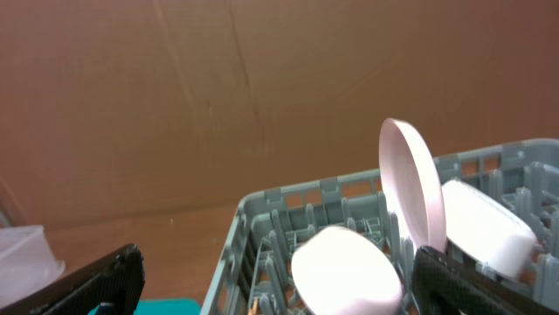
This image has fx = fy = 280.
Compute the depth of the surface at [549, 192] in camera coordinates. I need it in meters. about 0.418 meters
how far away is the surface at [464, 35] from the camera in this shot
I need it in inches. about 20.6 inches
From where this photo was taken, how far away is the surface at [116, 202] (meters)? about 0.762 meters
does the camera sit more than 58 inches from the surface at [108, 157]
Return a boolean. false
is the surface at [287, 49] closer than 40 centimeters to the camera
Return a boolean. false
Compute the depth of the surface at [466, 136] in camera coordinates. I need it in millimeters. about 583 millimeters
